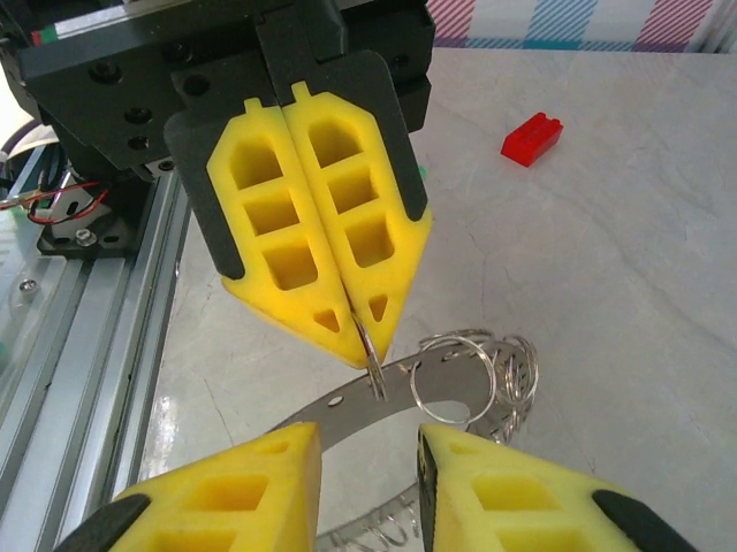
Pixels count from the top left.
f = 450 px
Operator: Where along the depth axis is the surface at [258, 432], counting from the camera? No need to be exact.
Robot: The surface at [258, 432] is at a depth of 10 inches.
Operator: Where along the depth axis is the surface at [312, 436], counting from the camera? No need to be exact.
Robot: The surface at [312, 436] is at a depth of 3 inches.
Operator: Where along the depth axis is the surface at [548, 276], counting from the camera? No need to be exact.
Robot: The surface at [548, 276] is at a depth of 14 inches.
Operator: Where along the depth axis is the surface at [324, 455], counting from the camera? No need to be exact.
Robot: The surface at [324, 455] is at a depth of 10 inches.
Operator: Where along the depth axis is the surface at [218, 235], counting from the camera? No need to be exact.
Robot: The surface at [218, 235] is at a depth of 4 inches.
Operator: Where along the depth axis is the surface at [51, 427], counting from the camera? No need to be exact.
Robot: The surface at [51, 427] is at a depth of 10 inches.
